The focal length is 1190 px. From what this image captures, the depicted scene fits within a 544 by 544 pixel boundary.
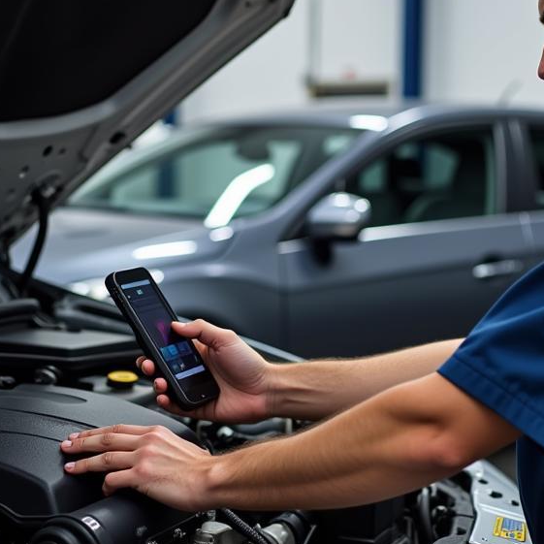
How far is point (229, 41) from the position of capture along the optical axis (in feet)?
8.39

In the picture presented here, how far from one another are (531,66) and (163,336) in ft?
29.8

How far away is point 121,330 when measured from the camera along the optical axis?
8.81ft

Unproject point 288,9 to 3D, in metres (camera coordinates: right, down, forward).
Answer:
(0.04, -0.56, 2.53)

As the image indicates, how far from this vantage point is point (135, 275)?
6.90ft

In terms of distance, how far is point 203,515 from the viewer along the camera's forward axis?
1939mm

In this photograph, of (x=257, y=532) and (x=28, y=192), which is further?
(x=28, y=192)

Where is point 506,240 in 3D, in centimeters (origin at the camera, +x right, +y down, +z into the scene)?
(98, -13, 492)

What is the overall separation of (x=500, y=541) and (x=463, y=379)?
0.71m

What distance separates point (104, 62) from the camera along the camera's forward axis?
2464mm

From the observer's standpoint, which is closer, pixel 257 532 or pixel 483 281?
pixel 257 532

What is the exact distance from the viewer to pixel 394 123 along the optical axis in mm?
4790

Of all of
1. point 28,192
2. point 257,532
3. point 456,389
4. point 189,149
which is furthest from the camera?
point 189,149

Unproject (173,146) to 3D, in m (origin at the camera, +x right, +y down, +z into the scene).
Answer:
(-0.43, -0.55, 5.24)

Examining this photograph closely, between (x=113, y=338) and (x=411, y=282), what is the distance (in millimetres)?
2294

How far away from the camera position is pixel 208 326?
211cm

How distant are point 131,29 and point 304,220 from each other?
6.85ft

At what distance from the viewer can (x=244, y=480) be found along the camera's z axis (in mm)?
1643

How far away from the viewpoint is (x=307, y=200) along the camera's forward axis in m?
4.46

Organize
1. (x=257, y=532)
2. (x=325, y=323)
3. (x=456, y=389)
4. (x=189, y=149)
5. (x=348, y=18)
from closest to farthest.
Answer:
1. (x=456, y=389)
2. (x=257, y=532)
3. (x=325, y=323)
4. (x=189, y=149)
5. (x=348, y=18)

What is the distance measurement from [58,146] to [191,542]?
1065 mm

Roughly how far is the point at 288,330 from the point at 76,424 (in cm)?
242

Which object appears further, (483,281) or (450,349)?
(483,281)
